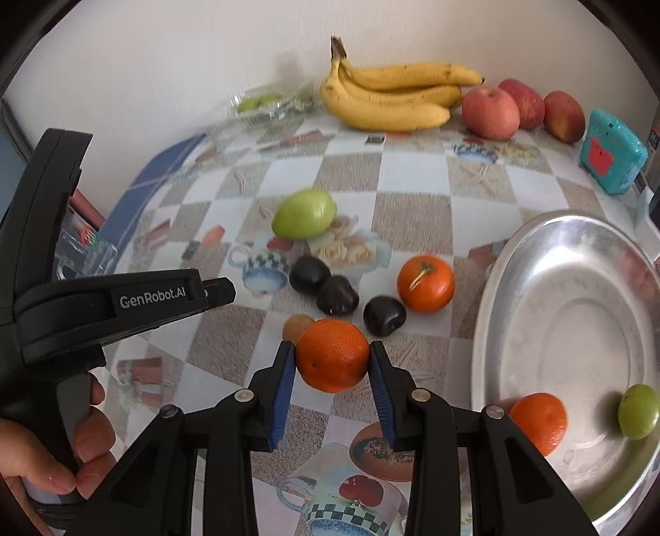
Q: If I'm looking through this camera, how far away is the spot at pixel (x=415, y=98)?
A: Around 9.5 inches.
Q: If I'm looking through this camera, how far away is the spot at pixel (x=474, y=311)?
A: Around 5.9 inches.
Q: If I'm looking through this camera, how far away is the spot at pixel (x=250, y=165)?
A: Around 11.7 inches.
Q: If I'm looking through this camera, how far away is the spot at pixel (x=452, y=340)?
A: Around 5.7 inches.
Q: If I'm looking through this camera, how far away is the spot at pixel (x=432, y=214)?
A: Around 7.6 inches.
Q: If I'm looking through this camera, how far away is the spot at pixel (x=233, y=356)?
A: Around 7.1 inches.
